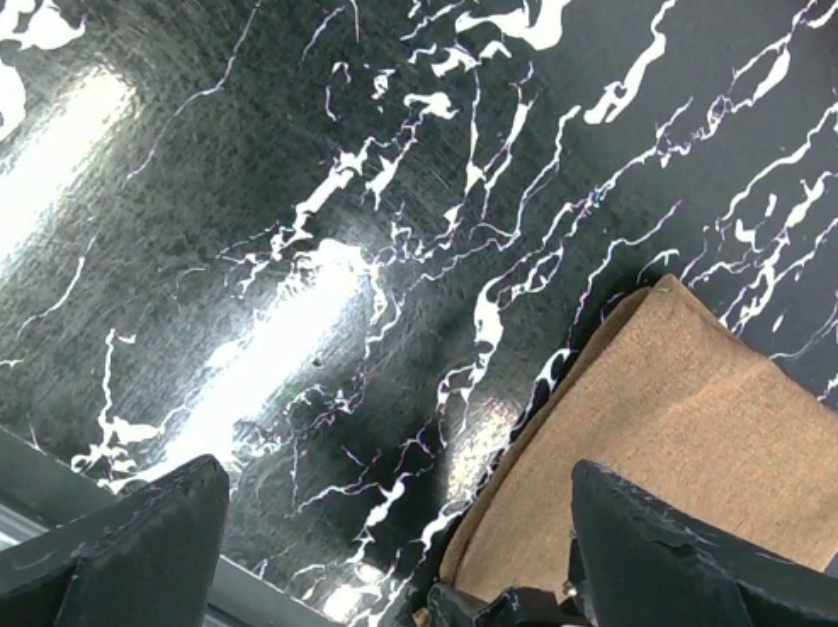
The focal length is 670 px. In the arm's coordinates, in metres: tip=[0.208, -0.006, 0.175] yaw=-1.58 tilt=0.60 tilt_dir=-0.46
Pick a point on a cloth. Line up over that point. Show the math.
Cloth: at (665, 400)
Where the gripper would land: (300, 315)
Error right in the picture ≈ 0.186 m
Error up in the picture ≈ -0.049 m
Picture right, in the arm's axes = (cos(yaw), sin(yaw)) = (cos(-1.58), sin(-1.58)) = (-0.009, -1.000)
Picture up, in the arm's axes = (-sin(yaw), cos(yaw)) = (1.000, -0.009)
Move = error right × picture right + error up × picture up = 0.186 × (-0.009, -1.000) + (-0.049) × (1.000, -0.009) = (-0.051, -0.186) m
Goal = tip + move = (0.208, -0.006) + (-0.051, -0.186) = (0.157, -0.192) m
Distance to move = √((-0.051)² + (-0.186)²) = 0.193 m
Lined up before moving (within 0.02 m)? 0.193 ≥ 0.02, so no
